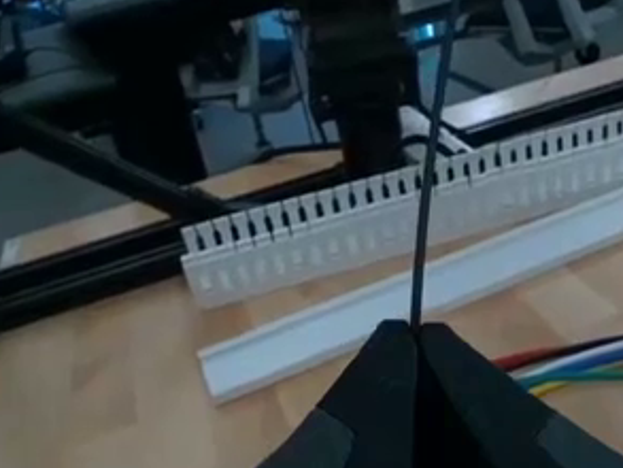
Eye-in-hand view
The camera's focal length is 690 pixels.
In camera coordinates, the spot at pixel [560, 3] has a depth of 88.9 inches.
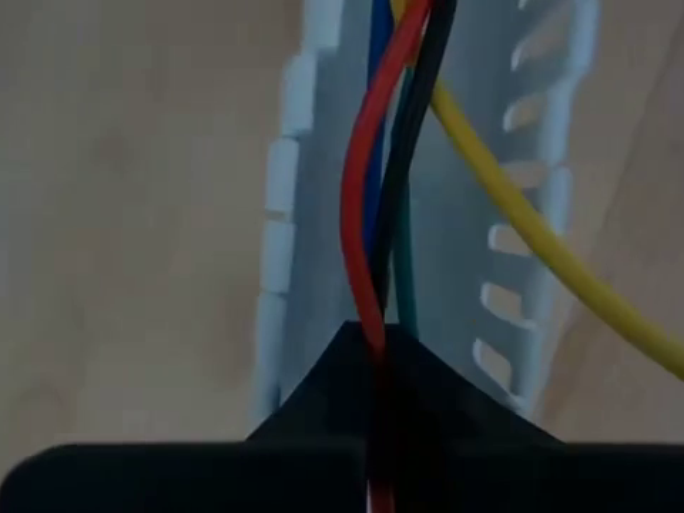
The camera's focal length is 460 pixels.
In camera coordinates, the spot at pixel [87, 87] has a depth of 5.3 inches.
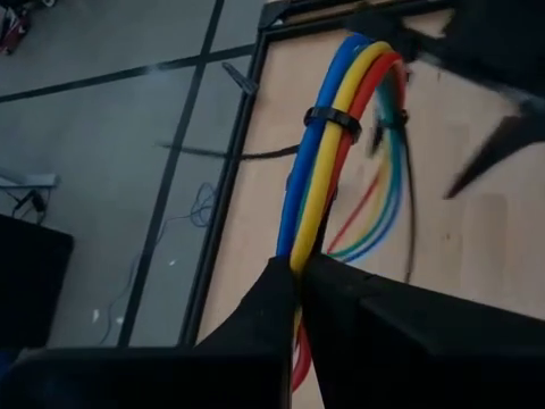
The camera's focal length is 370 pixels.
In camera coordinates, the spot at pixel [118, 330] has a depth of 66.0 inches.
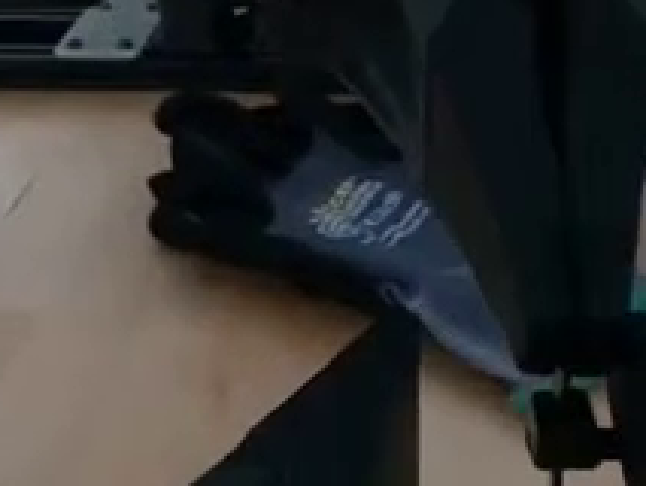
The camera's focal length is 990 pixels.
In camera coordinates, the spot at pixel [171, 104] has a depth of 18.2 inches.
